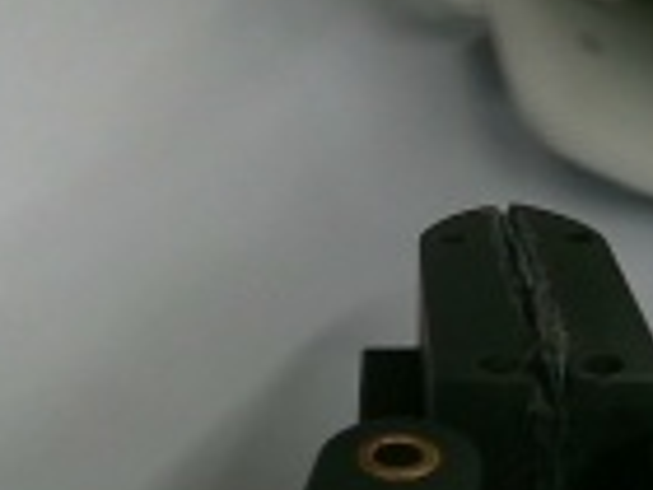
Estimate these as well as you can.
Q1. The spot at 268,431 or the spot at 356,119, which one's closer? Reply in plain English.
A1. The spot at 268,431 is closer to the camera.

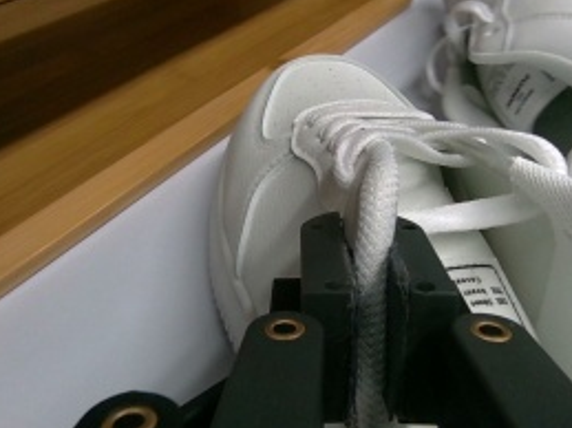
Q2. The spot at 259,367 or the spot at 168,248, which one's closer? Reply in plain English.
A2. The spot at 259,367 is closer to the camera.

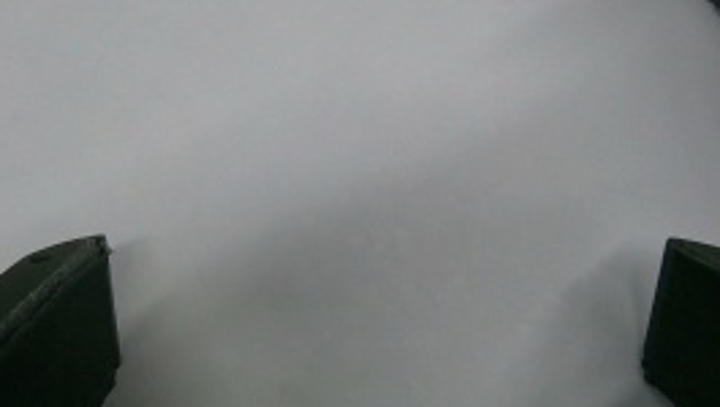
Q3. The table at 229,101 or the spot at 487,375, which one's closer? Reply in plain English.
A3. The spot at 487,375 is closer to the camera.

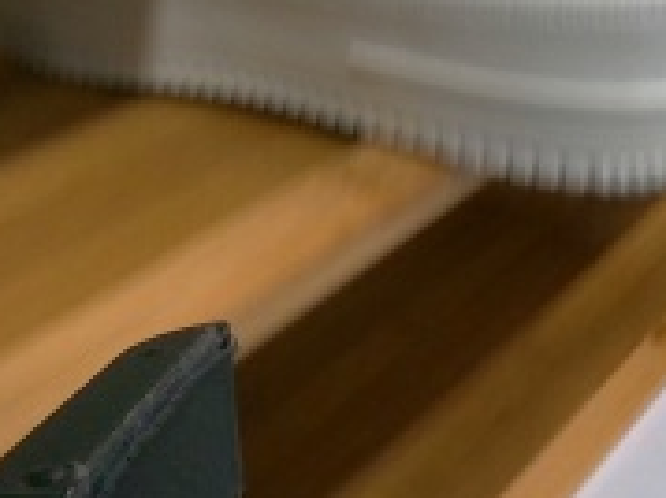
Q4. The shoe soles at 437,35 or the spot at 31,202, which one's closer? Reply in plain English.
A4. The shoe soles at 437,35 is closer to the camera.

